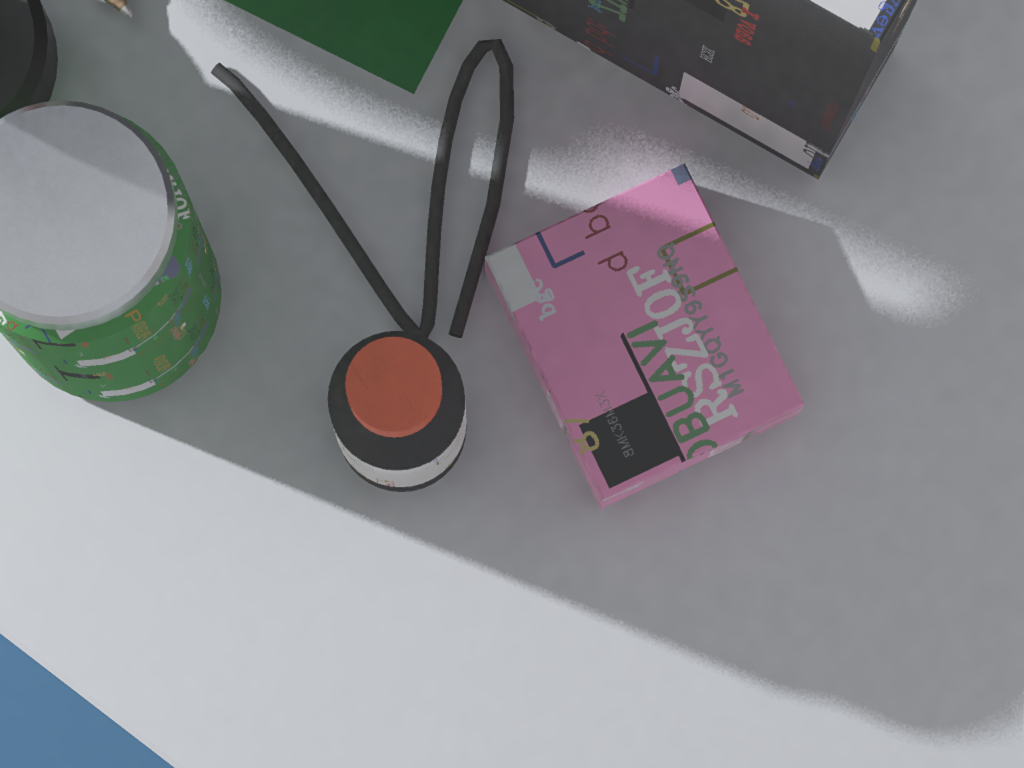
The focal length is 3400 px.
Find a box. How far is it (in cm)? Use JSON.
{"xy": [643, 335], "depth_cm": 113.8}
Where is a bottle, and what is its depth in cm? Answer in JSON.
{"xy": [398, 410], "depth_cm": 106.1}
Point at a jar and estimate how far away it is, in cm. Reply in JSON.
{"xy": [100, 254], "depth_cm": 101.8}
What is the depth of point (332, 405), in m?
1.089
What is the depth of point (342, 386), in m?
1.082
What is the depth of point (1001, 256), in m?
1.171
